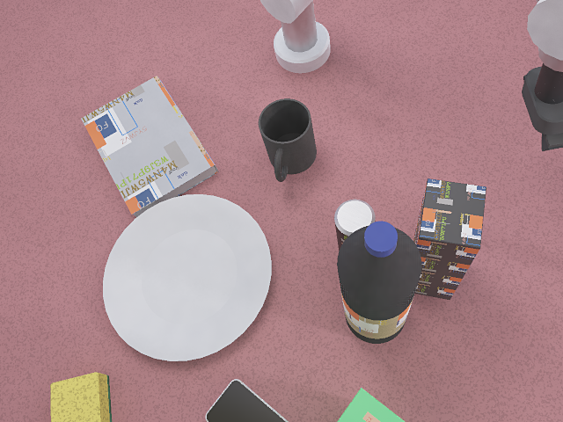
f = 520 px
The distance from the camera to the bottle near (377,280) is 50.8 cm.
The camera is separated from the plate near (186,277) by 81.8 cm.
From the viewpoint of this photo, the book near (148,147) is 90.2 cm away.
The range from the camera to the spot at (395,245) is 47.5 cm.
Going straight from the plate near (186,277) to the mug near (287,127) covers 29.6 cm.
